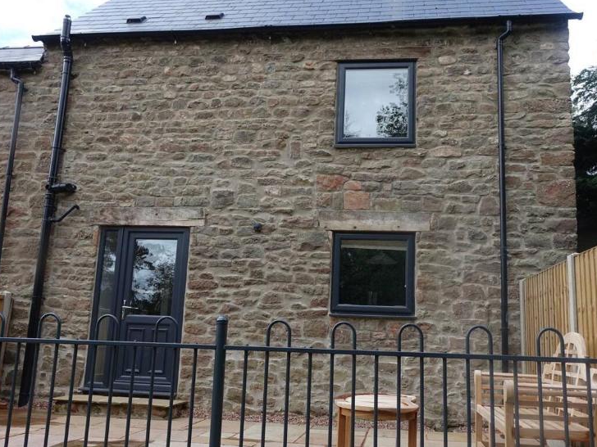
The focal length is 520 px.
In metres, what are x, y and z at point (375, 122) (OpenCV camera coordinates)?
(1.01, -1.31, 6.71)

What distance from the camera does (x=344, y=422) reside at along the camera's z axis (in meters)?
3.57

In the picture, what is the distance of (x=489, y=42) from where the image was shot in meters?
6.59

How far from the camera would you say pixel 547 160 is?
6103 millimetres

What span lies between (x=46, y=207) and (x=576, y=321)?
6316 mm

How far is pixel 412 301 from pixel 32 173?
5.33 m

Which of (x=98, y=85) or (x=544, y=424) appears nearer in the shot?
(x=544, y=424)

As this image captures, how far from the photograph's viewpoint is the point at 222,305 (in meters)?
6.38

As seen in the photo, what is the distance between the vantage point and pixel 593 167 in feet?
32.2

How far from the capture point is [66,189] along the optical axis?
694cm

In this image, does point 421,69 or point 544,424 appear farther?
point 421,69

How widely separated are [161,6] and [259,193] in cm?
395

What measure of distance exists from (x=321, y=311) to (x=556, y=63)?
4.22m

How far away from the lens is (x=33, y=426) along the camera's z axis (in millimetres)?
5217

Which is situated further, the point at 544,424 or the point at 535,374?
the point at 535,374

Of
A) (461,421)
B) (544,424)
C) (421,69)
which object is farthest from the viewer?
(421,69)

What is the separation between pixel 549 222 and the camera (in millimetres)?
5956

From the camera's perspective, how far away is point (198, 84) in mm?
7149

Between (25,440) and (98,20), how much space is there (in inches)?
266

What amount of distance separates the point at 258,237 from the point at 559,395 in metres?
4.03

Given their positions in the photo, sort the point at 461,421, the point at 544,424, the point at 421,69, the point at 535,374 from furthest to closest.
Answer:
1. the point at 421,69
2. the point at 461,421
3. the point at 535,374
4. the point at 544,424

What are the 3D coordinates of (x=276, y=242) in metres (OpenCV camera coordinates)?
(-0.27, 0.24, 6.44)

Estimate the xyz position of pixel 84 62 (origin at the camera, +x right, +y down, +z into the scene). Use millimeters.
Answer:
(-3047, -2291, 7525)
